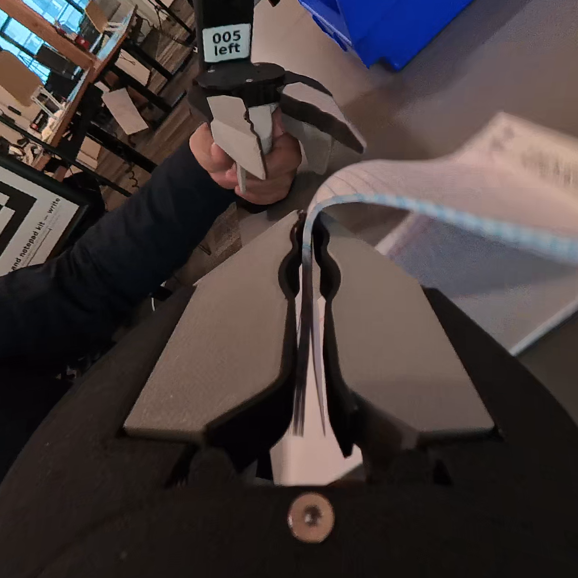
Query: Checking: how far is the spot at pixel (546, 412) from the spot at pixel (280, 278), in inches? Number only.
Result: 2.4
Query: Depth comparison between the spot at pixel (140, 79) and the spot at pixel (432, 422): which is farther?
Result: spot at pixel (140, 79)
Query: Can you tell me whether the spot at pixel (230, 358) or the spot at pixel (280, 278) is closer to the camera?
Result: spot at pixel (230, 358)
